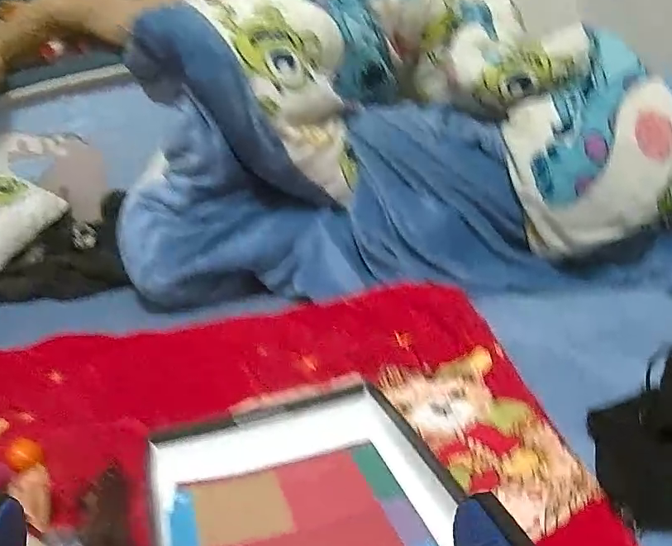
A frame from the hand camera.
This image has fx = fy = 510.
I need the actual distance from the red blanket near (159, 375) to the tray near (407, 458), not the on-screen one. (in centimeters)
About 33.3 centimetres.

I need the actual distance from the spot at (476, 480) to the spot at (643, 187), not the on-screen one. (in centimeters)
About 57.9 centimetres.

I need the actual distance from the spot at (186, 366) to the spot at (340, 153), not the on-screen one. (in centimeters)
About 45.2 centimetres.

